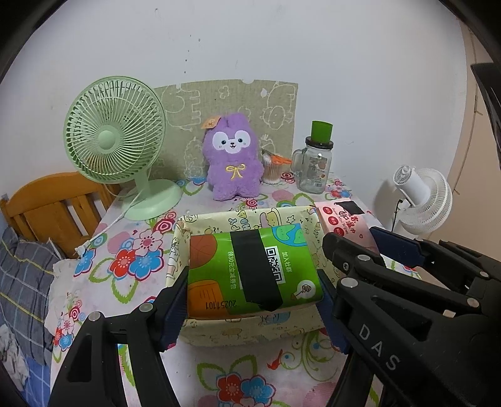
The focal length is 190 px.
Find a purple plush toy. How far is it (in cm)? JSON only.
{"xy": [230, 144], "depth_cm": 42.2}
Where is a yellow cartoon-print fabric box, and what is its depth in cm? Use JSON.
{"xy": [237, 331], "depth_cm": 15.6}
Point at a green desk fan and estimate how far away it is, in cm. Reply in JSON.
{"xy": [115, 122], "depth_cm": 22.8}
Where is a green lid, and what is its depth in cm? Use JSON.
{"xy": [321, 129], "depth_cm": 39.7}
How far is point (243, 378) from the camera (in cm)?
17.2
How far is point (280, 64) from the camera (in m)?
0.384
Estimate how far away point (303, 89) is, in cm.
43.9
